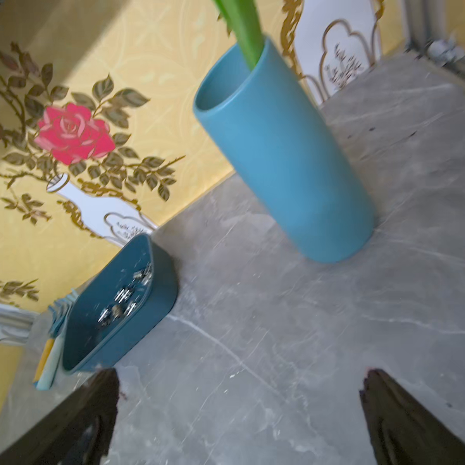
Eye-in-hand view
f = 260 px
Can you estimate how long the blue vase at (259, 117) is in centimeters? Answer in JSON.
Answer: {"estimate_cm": 23}
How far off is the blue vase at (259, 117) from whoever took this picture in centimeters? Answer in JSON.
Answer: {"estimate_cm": 19}
